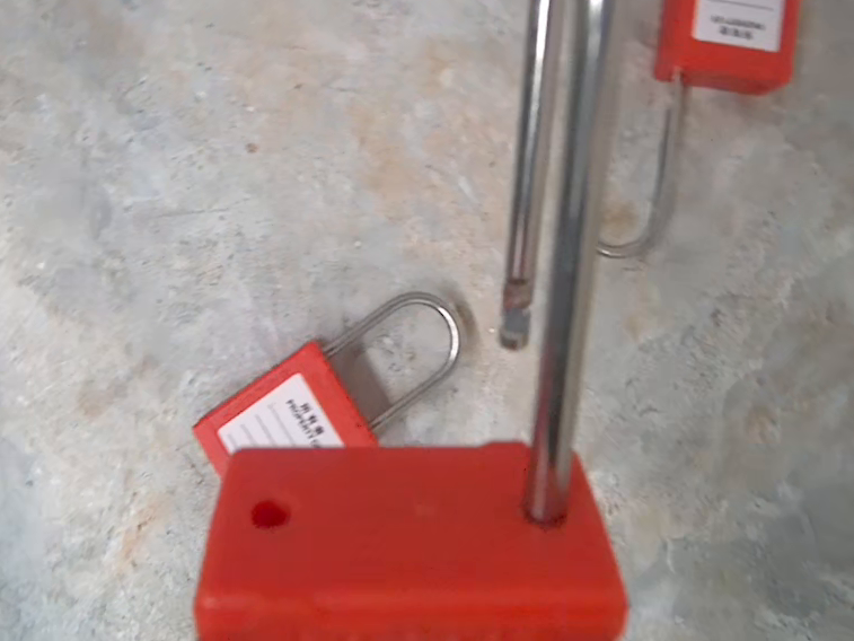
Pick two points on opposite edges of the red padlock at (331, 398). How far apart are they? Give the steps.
Actual span ≈ 8.9 cm
Endpoints: (211, 461), (461, 330)
Span in the image = √((461 - 211)² + (461 - 330)²) = 282 px
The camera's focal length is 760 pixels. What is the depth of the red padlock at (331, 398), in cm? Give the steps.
Depth = focal length × actual span / span in the image = 760 × 8.9 / 282 = 24.0 cm
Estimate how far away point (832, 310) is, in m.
0.258
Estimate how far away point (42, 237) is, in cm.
25.6
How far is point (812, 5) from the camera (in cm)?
26.3
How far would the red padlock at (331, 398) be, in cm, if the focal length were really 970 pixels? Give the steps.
Depth = focal length × actual span / span in the image = 970 × 8.9 / 282 = 30.6 cm
